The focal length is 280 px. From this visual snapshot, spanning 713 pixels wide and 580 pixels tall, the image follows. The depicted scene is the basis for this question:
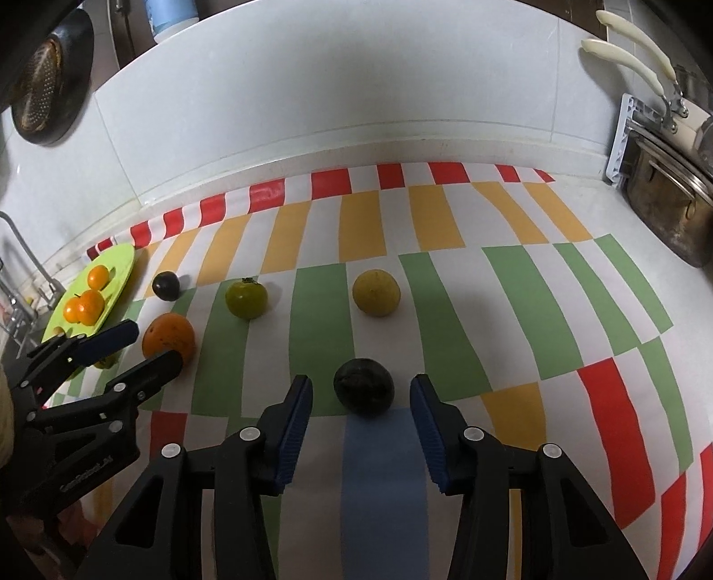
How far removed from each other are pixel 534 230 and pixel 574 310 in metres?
0.094

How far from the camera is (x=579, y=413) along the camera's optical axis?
0.106m

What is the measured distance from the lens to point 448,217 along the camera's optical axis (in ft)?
0.773

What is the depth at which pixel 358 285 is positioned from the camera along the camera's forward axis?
16.6cm

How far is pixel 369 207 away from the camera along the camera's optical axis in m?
0.259

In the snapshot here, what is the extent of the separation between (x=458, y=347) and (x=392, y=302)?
1.85 inches

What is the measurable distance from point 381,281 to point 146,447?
192 millimetres

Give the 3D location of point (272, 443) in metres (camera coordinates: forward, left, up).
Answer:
(0.070, 0.025, -0.045)

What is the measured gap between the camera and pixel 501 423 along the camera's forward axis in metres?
0.115

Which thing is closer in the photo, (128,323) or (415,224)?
(128,323)

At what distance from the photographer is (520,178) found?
0.896 feet

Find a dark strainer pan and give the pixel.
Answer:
[48,79]

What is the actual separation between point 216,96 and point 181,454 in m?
0.330

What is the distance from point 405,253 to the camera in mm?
209

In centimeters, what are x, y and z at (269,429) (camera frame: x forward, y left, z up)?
(7.7, 2.8, -4.4)

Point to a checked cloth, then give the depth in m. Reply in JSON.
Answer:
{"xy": [447, 277], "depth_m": 0.187}

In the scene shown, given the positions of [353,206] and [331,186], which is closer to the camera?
[353,206]

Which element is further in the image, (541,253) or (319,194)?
(319,194)

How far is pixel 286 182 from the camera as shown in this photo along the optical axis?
295 mm
